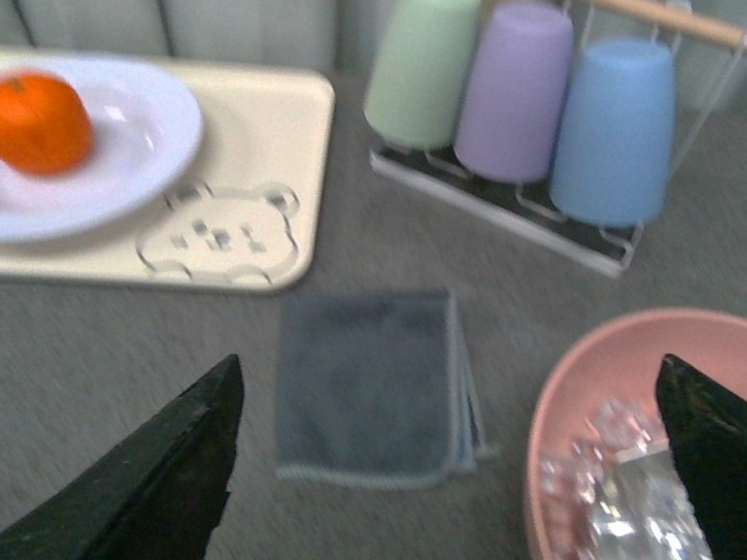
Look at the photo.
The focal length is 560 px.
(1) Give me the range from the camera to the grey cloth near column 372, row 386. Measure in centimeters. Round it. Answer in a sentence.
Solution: Seen from the camera, the grey cloth near column 372, row 386 lies at a depth of 35 cm.
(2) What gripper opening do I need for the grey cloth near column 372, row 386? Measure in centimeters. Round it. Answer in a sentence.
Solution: Width-wise, the grey cloth near column 372, row 386 comes in at 12 cm.
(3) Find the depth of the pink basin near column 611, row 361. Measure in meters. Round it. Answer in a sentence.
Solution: From the viewpoint of this photo, the pink basin near column 611, row 361 is 0.30 m away.
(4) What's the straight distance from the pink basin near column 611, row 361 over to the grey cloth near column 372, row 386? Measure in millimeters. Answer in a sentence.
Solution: Taking depth into account, the pink basin near column 611, row 361 and the grey cloth near column 372, row 386 are 141 mm apart.
